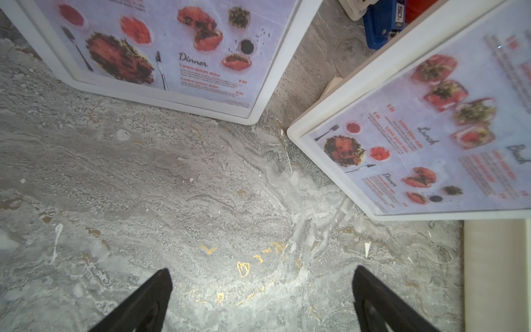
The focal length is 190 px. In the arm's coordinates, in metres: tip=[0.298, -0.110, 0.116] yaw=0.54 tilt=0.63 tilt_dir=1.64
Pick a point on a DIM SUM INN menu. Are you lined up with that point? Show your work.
DIM SUM INN menu: pixel (430, 143)
Going straight down, the gripper lands at: (229, 231)
Offset right in the image: about 0.138 m
Offset up in the image: about 0.073 m
Image right, in the arm's axes = (cos(yaw), sin(yaw)) = (cos(0.54), sin(0.54)) = (0.858, 0.514)
Image up, in the arm's axes = (-sin(yaw), cos(yaw)) = (-0.514, 0.858)
Move = offset right * image right + offset up * image up = 0.138 * (0.858, 0.514) + 0.073 * (-0.514, 0.858) = (0.081, 0.134) m
Goal = tip + move = (0.298, -0.110) + (0.081, 0.134) = (0.379, 0.024) m
Distance to move = sqrt(0.081^2 + 0.134^2) = 0.157 m
Lined up (within 0.02 m)? 0.157 >= 0.02, so no
